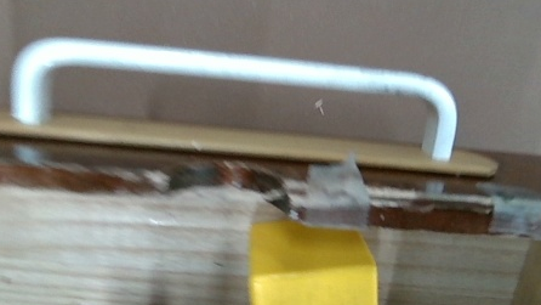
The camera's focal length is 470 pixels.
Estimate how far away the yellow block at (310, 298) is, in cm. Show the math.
Actual size ≈ 4.6 cm
Opposite edges: (250, 298), (379, 298)
Size in the image = 379 - 250 = 129 px
Depth = focal length * actual size / size in the image = 470 * 4.6 / 129 = 16.8 cm
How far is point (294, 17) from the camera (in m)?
0.304
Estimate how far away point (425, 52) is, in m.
0.314
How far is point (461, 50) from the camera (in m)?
0.314
